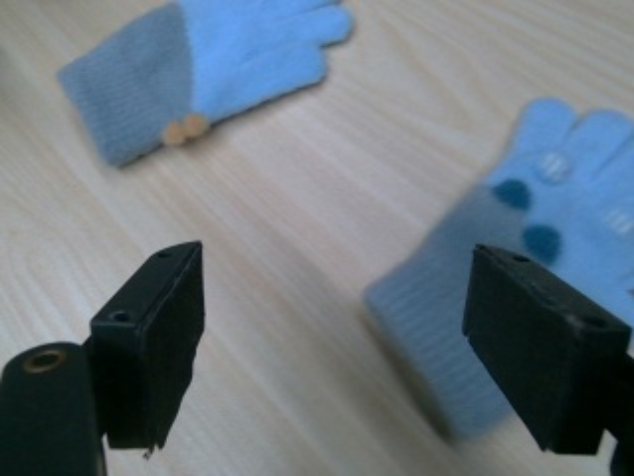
**Question:** How much farther away does the surface at 284,100 sit than the surface at 529,209 (cm)?
**Answer:** The surface at 284,100 is 4.1 cm farther back.

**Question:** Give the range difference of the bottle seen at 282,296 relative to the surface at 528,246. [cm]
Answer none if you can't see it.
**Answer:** none

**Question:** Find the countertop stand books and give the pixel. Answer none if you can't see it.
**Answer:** none

